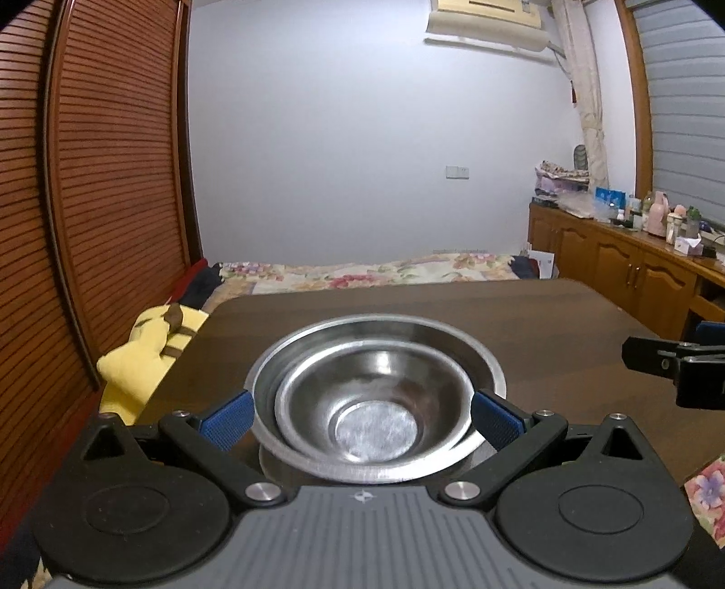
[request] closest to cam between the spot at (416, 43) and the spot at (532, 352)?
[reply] the spot at (532, 352)
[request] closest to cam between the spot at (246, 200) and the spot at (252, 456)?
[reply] the spot at (252, 456)
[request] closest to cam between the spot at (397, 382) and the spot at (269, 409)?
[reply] the spot at (269, 409)
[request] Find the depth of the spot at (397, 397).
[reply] 25.9 centimetres
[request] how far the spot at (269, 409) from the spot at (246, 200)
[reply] 220.0 centimetres
